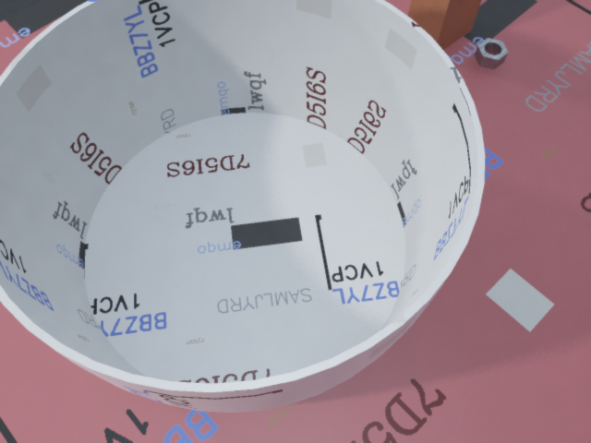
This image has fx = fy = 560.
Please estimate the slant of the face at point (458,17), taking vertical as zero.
Around 0°.
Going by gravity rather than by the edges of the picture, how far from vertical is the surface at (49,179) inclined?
Around 8°.
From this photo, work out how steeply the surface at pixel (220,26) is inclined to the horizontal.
Around 86°.
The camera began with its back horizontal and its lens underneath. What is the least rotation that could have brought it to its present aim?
Around 28°.
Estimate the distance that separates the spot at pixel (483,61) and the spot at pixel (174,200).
Around 20.3 centimeters.
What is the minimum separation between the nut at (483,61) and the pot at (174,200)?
Around 9.5 centimeters.
